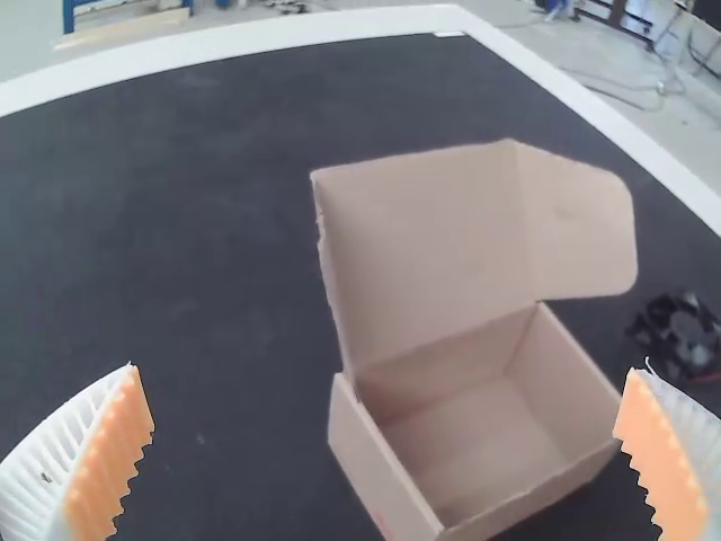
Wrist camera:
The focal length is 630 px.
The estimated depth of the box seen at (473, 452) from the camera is 463 millimetres.
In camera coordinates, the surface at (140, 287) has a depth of 532 millimetres.
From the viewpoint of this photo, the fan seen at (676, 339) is 569 millimetres away.
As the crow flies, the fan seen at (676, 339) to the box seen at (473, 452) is 261 millimetres.
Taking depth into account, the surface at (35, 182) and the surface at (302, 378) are 421 millimetres apart.
